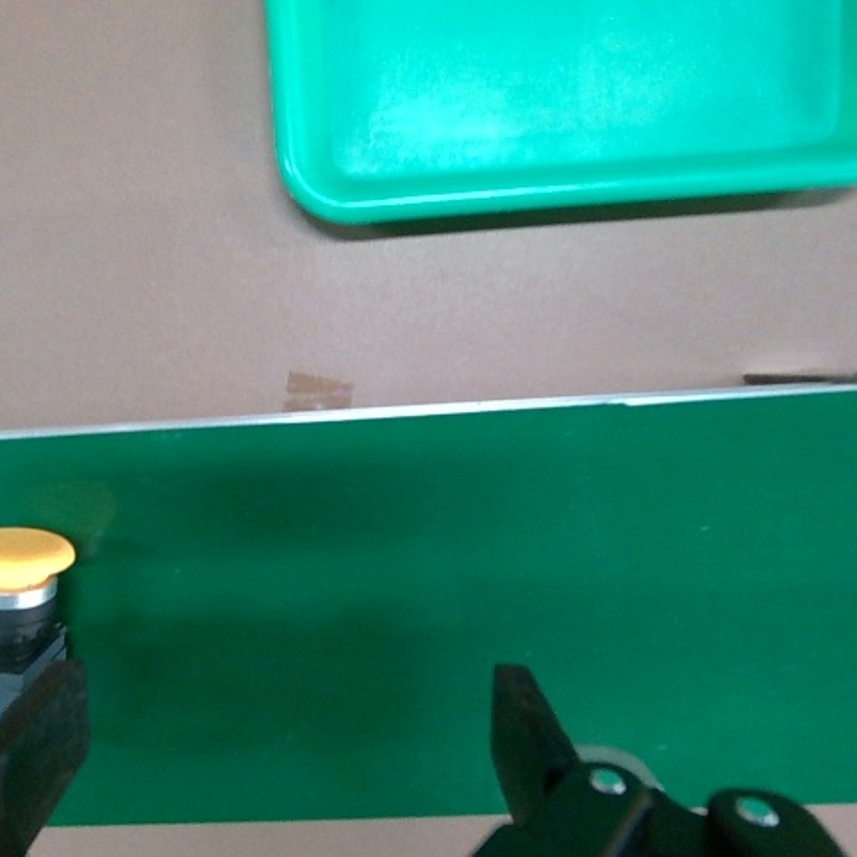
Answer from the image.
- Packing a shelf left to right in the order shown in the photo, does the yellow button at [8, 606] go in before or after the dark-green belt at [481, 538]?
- before
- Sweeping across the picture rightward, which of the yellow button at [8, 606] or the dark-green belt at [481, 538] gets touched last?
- the dark-green belt
